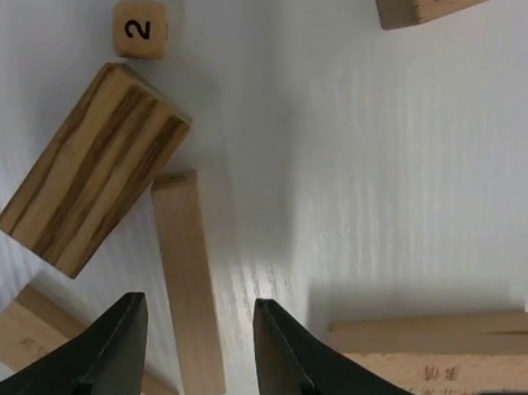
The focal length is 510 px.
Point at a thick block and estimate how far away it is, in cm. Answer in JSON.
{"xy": [121, 134], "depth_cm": 14.3}
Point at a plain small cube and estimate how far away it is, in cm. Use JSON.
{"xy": [138, 27], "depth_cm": 14.7}
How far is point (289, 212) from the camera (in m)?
0.18
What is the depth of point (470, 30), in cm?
16.1
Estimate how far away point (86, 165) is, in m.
0.15
